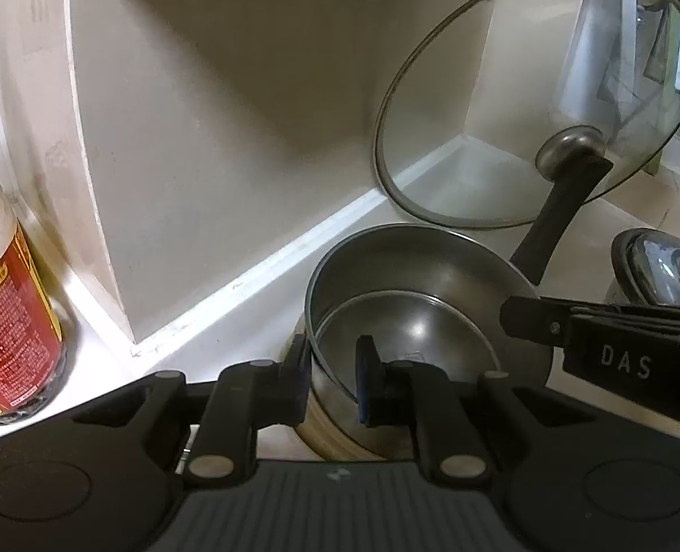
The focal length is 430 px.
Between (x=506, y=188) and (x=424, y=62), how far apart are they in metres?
0.227

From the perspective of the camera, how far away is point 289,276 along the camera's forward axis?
0.309 m

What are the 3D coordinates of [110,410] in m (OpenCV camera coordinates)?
(-0.048, 0.029, 0.078)

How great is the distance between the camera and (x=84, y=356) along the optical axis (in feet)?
0.900

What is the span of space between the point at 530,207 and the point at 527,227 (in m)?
0.026

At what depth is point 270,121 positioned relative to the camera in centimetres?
22.7

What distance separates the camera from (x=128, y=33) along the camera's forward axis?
0.423 ft

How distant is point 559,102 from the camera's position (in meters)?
0.500

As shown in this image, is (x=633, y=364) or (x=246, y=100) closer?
(x=633, y=364)

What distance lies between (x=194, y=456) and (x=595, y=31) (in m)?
0.557

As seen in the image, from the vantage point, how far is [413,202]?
1.354 feet

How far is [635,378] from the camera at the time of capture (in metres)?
0.093

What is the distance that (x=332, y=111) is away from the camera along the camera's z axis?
0.888 feet

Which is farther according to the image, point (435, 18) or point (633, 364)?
point (435, 18)

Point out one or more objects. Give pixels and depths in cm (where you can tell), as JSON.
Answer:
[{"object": "glass pan lid", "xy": [538, 99]}, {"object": "pale countertop", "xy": [210, 329], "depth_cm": 25.7}, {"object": "stacked steel bowls", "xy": [426, 295], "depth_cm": 22.7}, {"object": "smaller steel bowl", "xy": [406, 335], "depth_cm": 22.4}]

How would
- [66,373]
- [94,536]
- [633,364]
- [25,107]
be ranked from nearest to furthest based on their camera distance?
[94,536] → [633,364] → [25,107] → [66,373]

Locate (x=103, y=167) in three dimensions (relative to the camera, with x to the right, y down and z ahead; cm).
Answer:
(-9.8, -4.3, 15.5)

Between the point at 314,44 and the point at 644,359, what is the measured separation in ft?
0.727
